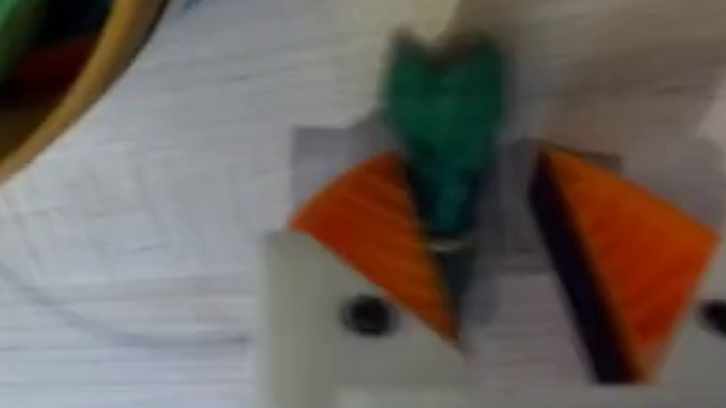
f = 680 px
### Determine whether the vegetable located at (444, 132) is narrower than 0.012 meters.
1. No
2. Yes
1.

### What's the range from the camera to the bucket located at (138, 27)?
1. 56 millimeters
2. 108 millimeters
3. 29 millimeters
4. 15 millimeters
2.

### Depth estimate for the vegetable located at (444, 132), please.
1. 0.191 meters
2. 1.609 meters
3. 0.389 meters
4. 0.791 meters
1.

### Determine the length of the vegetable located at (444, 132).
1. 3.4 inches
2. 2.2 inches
2.

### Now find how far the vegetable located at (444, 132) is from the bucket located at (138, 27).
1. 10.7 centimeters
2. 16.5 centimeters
1.

